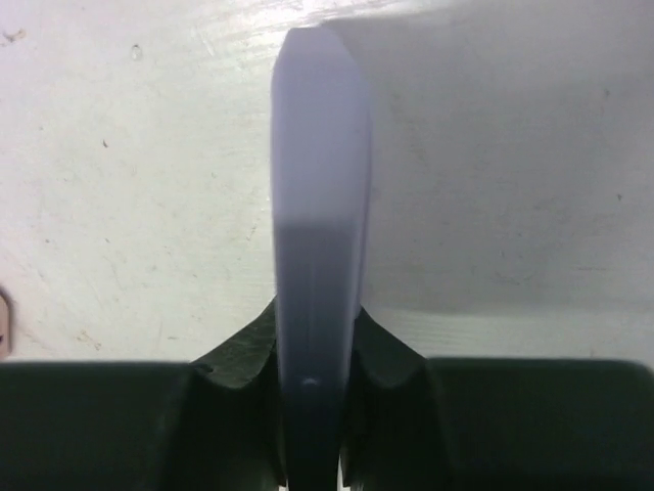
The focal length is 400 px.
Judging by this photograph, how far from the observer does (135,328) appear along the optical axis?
19.9 centimetres

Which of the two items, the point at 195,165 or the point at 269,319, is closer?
the point at 269,319

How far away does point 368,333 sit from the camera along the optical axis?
96 mm

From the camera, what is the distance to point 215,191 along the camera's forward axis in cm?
14.2

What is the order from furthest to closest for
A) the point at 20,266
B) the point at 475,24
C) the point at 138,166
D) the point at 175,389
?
the point at 20,266 > the point at 138,166 > the point at 475,24 > the point at 175,389

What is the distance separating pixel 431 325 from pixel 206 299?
0.307 feet

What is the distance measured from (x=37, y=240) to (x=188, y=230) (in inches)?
3.34

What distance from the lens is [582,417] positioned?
3.1 cm

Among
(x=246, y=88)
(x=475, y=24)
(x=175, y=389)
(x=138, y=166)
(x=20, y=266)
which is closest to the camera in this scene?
(x=175, y=389)

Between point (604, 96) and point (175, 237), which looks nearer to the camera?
point (604, 96)

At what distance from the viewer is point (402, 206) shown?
0.411 ft

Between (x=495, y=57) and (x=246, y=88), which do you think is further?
(x=246, y=88)

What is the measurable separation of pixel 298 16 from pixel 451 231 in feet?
0.25

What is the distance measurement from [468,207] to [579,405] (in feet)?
0.31

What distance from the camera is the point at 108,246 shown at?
17.2cm

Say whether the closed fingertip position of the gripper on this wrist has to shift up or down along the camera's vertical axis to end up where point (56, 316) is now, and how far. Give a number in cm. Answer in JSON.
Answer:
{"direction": "down", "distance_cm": 2.0}

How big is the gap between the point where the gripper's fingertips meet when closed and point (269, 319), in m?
0.04

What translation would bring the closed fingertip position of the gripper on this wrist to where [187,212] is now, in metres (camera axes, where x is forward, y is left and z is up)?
(0.001, 0.048, 0.031)

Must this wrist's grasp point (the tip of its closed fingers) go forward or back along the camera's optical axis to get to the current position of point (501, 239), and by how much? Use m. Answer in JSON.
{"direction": "back", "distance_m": 0.027}

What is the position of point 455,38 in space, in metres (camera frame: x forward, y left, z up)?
(0.098, -0.032, 0.050)

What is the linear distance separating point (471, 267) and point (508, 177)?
0.105 feet

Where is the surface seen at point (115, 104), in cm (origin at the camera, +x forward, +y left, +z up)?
(13.3, 7.0, 4.7)

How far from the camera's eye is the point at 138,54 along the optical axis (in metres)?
0.12

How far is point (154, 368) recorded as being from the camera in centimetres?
3.3

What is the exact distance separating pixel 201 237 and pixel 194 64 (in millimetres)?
63

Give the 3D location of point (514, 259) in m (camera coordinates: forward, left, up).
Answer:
(0.124, -0.059, -0.005)

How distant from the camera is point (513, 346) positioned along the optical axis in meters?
0.14
